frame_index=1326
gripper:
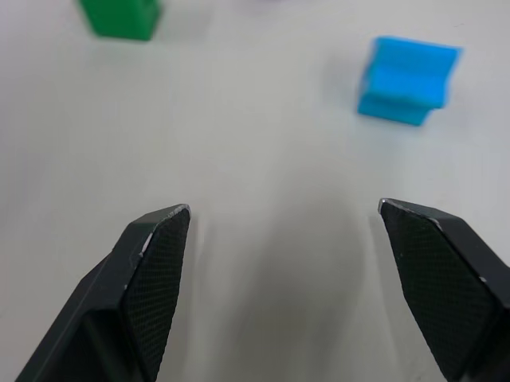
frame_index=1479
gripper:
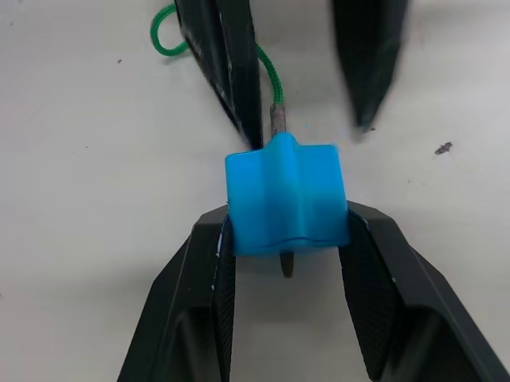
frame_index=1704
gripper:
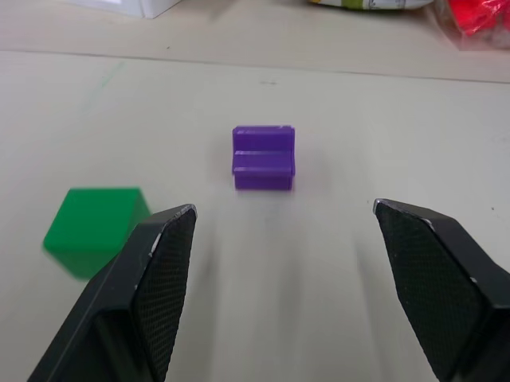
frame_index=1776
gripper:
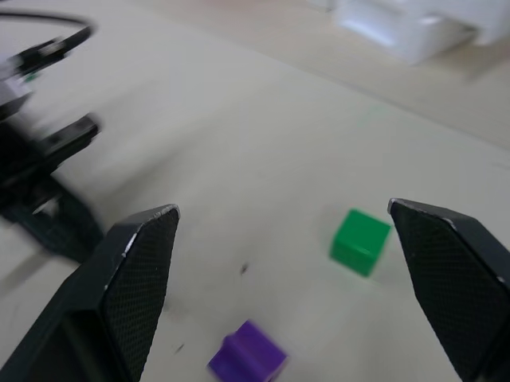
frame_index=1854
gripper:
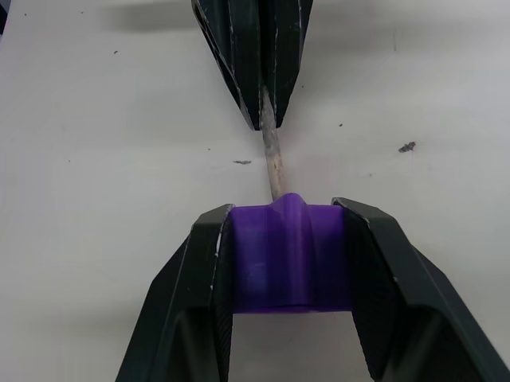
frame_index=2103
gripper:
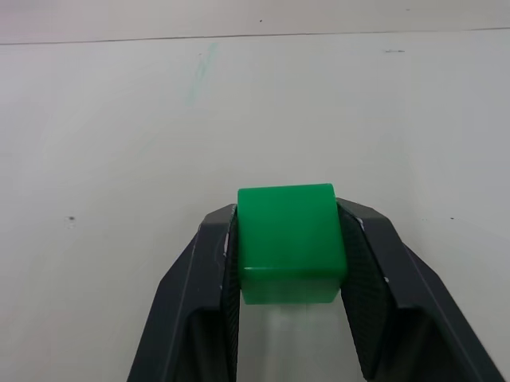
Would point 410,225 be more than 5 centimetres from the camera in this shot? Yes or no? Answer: yes
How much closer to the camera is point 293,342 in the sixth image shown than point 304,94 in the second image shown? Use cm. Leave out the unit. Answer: 2.3
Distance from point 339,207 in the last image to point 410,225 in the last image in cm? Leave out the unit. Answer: 3.8
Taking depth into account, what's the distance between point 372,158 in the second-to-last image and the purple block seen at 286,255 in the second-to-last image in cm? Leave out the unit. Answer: 5.4
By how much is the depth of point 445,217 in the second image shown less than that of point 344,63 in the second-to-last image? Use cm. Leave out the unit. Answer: 2.1
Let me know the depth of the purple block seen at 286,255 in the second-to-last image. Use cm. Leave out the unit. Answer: 7.7
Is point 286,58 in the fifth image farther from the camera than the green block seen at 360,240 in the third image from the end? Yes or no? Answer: no
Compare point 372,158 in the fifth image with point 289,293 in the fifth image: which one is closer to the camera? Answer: point 289,293 in the fifth image
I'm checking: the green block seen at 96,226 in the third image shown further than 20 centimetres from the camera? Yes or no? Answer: no
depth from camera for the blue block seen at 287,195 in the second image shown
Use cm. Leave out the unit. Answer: 7.7
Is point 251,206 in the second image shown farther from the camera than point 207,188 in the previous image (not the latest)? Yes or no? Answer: no
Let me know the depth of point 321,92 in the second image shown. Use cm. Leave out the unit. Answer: 11.1
